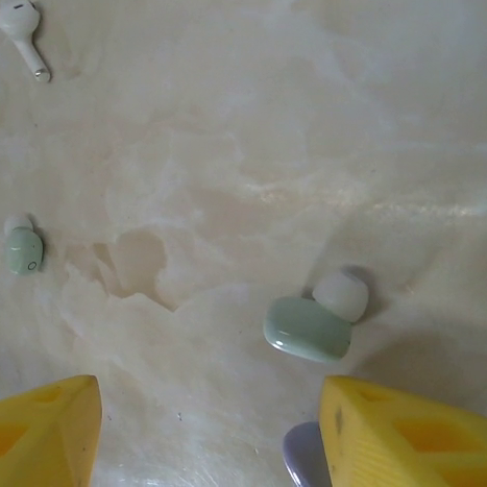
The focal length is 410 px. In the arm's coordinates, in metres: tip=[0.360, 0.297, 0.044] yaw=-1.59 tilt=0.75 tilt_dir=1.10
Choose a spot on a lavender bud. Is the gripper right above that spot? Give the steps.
Lavender bud: pixel (301, 458)
Going straight down, the gripper lands at: (278, 350)
Error right in the picture: about 0.012 m
Error up in the picture: about -0.023 m
Picture right, in the arm's axes = (cos(yaw), sin(yaw)) = (cos(-1.59), sin(-1.59)) = (-0.019, -1.000)
Picture up, in the arm's axes = (-sin(yaw), cos(yaw)) = (1.000, -0.019)
Move = error right * picture right + error up * picture up = 0.012 * (-0.019, -1.000) + (-0.023) * (1.000, -0.019) = (-0.023, -0.012) m
Target = tip + move = (0.360, 0.297) + (-0.023, -0.012) = (0.337, 0.285) m
Distance to move = sqrt((-0.023)^2 + (-0.012)^2) = 0.026 m
Lined up (within 0.02 m)? 0.026 >= 0.02, so no
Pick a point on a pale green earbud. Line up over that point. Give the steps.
Pale green earbud: pixel (307, 329)
Going straight down, the gripper lands at: (278, 350)
Error right in the picture: about 0.015 m
Error up in the picture: about 0.014 m
Picture right, in the arm's axes = (cos(yaw), sin(yaw)) = (cos(-1.59), sin(-1.59)) = (-0.019, -1.000)
Picture up, in the arm's axes = (-sin(yaw), cos(yaw)) = (1.000, -0.019)
Move = error right * picture right + error up * picture up = 0.015 * (-0.019, -1.000) + 0.014 * (1.000, -0.019) = (0.014, -0.015) m
Target = tip + move = (0.360, 0.297) + (0.014, -0.015) = (0.374, 0.282) m
Distance to move = sqrt(0.014^2 + (-0.015)^2) = 0.021 m
Lined up already (within 0.02 m)? 0.021 >= 0.02, so no
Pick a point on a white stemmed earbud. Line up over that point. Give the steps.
White stemmed earbud: pixel (23, 30)
Going straight down, the gripper lands at: (278, 350)
Error right in the picture: about -0.113 m
Error up in the picture: about 0.107 m
Picture right, in the arm's axes = (cos(yaw), sin(yaw)) = (cos(-1.59), sin(-1.59)) = (-0.019, -1.000)
Picture up, in the arm's axes = (-sin(yaw), cos(yaw)) = (1.000, -0.019)
Move = error right * picture right + error up * picture up = -0.113 * (-0.019, -1.000) + 0.107 * (1.000, -0.019) = (0.109, 0.111) m
Target = tip + move = (0.360, 0.297) + (0.109, 0.111) = (0.469, 0.408) m
Distance to move = sqrt(0.109^2 + 0.111^2) = 0.156 m
Lined up already (within 0.02 m)? 0.156 >= 0.02, so no
